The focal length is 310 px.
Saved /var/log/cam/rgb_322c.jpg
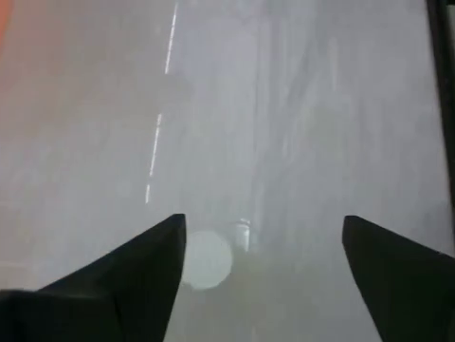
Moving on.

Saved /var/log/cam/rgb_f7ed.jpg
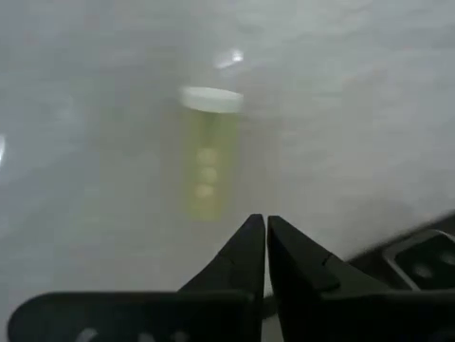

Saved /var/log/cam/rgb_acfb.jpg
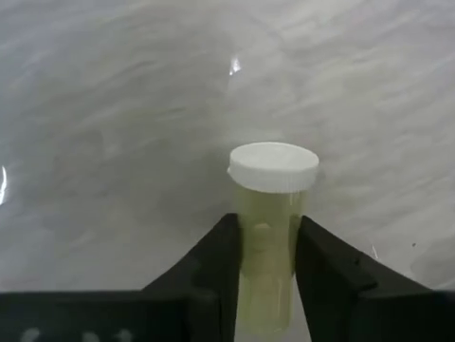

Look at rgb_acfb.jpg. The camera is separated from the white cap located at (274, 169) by 8.4 centimeters.
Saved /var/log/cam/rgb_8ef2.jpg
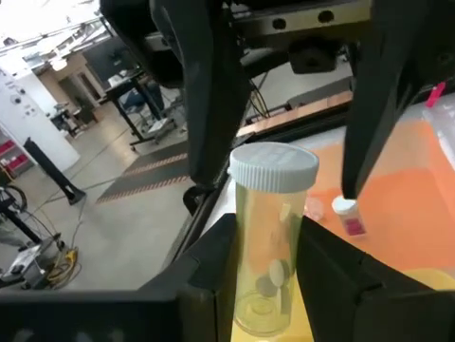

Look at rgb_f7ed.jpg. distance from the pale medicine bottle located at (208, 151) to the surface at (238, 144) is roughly 1.6 centimeters
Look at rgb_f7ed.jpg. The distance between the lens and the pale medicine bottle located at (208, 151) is 16.2 centimeters.
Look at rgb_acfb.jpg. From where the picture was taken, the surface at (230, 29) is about 8.9 centimeters away.
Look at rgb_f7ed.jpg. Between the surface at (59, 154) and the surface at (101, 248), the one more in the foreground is the surface at (59, 154).
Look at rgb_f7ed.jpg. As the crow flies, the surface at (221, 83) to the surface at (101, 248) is 11.2 centimeters.
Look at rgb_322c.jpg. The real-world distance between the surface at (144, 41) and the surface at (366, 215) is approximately 21.0 centimeters.
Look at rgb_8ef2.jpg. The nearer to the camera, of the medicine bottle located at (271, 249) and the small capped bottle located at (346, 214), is the medicine bottle.
